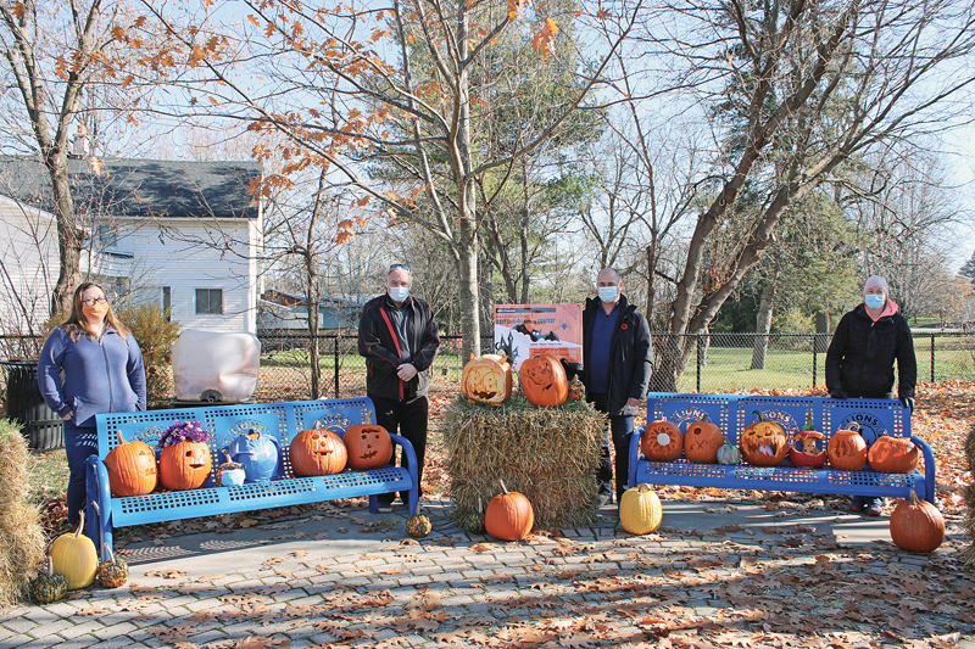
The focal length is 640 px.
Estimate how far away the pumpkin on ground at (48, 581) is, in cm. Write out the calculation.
Edges: (52, 561), (30, 596)
True span ≈ 22.7 cm
Apparent span = √((52 − 30)² + (596 − 561)²) = 41 px
Distance = focal length × true span ÷ apparent span = 640 × 22.7 ÷ 41 = 354.3 cm
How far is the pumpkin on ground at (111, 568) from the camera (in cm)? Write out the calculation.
Edges: (108, 543), (108, 588)
True span ≈ 26.0 cm
Apparent span = 588 − 543 = 45 px
Distance = focal length × true span ÷ apparent span = 640 × 26.0 ÷ 45 = 369.8 cm
